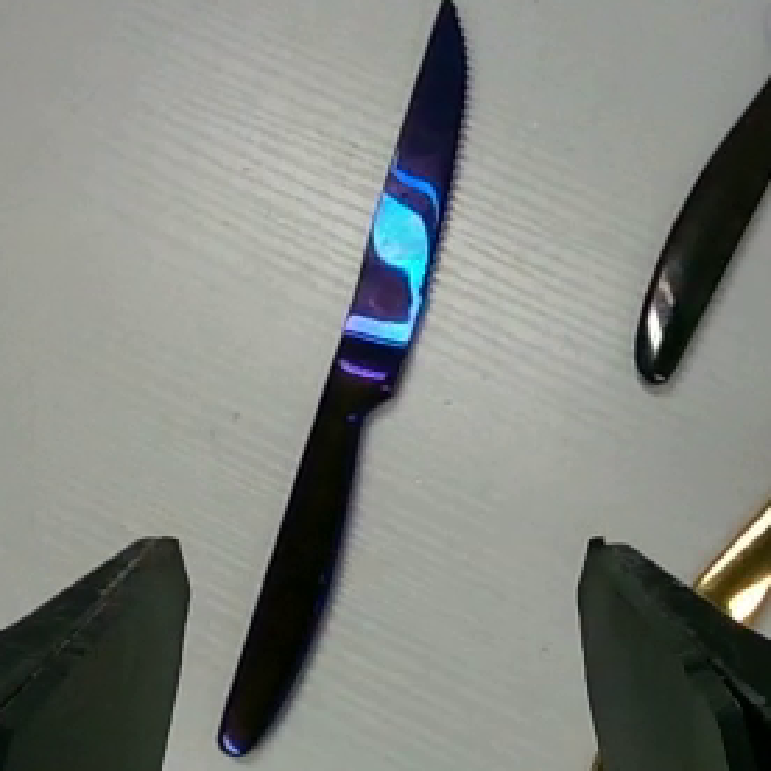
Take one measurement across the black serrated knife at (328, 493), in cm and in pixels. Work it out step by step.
Actual span ≈ 19.7 cm
Edges: (253, 746), (463, 45)
Span in pixels = √((463 − 253)² + (746 − 45)²) = 732 px
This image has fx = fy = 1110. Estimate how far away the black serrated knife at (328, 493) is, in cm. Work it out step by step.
Distance = focal length × actual span / span in pixels = 1110 × 19.7 / 732 = 29.9 cm
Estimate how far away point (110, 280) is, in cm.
31.6
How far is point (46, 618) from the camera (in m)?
0.112
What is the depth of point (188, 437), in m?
0.302
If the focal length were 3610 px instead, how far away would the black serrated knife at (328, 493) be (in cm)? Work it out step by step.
Distance = focal length × actual span / span in pixels = 3610 × 19.7 / 732 = 97.2 cm
